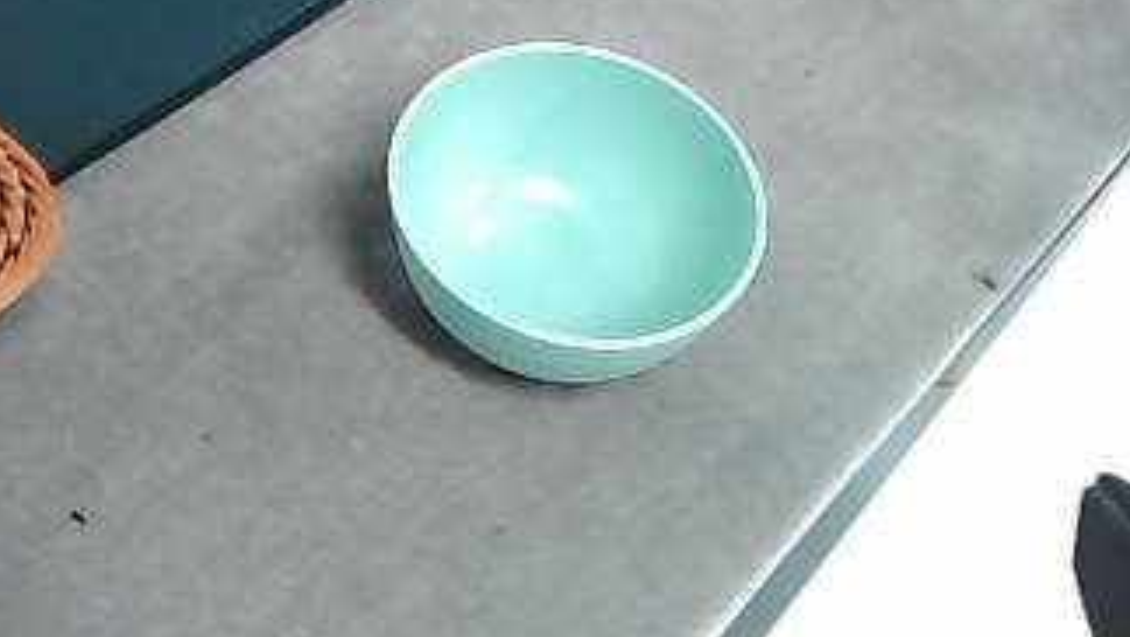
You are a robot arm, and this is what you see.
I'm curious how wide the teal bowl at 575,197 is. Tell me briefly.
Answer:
A grasp on the teal bowl at 575,197 requires a jaw opening of about 0.118 m.
